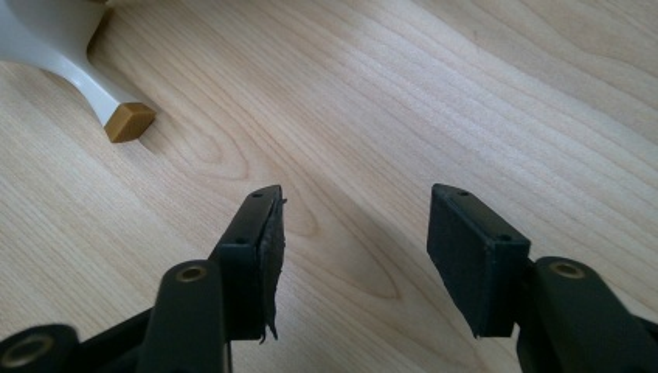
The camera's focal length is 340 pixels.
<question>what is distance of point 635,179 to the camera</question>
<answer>128 millimeters</answer>
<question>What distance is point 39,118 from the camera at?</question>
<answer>148 millimeters</answer>
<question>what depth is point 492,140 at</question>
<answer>133 millimeters</answer>
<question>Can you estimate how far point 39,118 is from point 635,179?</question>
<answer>247 millimeters</answer>
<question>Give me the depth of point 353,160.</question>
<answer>137 millimeters</answer>
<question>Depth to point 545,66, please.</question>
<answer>134 millimeters</answer>
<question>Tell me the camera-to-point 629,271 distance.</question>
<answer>125 millimeters</answer>
